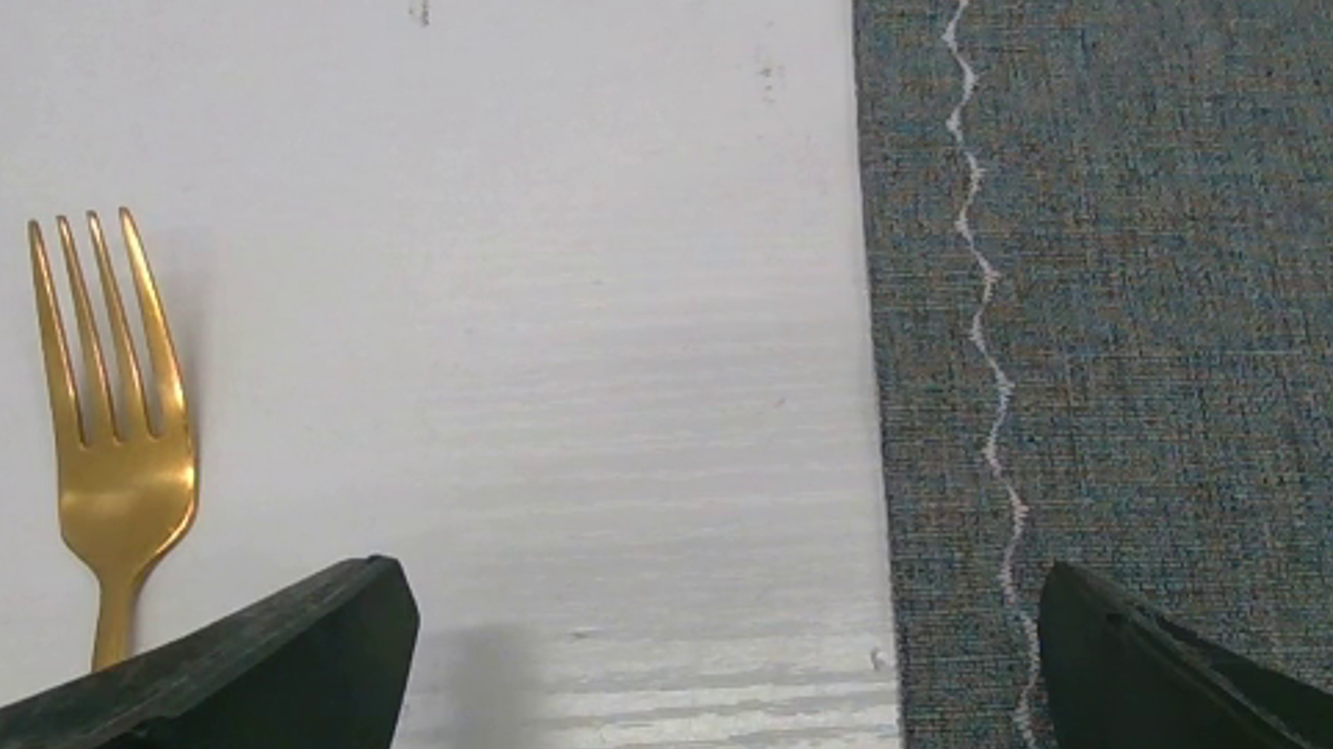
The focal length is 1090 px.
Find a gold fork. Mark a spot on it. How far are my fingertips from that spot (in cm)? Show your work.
Where the fingertips would meet: pixel (720, 579), depth ≈ 15.0 cm
Gold fork: pixel (128, 485), depth ≈ 19.5 cm
Forward = object depth - fingertip depth = 19.5 - 15.0 = 4.5 cm
Right of the fingertips ≈ -10.9 cm
Down from the fingertips ≈ -1.2 cm
Total distance = √(forward² + right² + down²) = √(4.5² + (-10.9)² + (-1.2)²) = 11.9 cm
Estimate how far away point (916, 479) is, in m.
0.194
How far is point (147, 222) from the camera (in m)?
0.218
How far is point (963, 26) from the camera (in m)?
0.225
